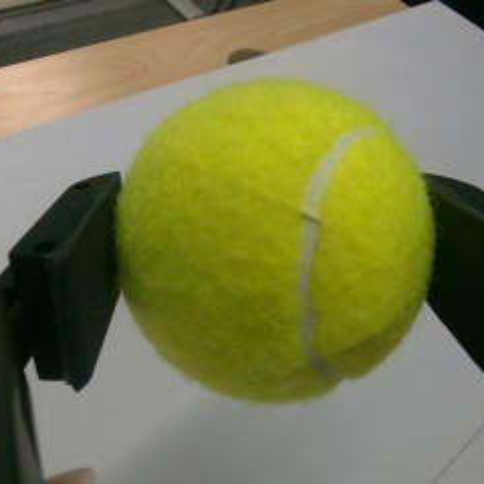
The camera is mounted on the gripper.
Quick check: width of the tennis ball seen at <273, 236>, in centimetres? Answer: Looks like 6.7 centimeters.
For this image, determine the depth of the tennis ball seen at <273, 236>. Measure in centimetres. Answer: That's 7.7 centimeters.
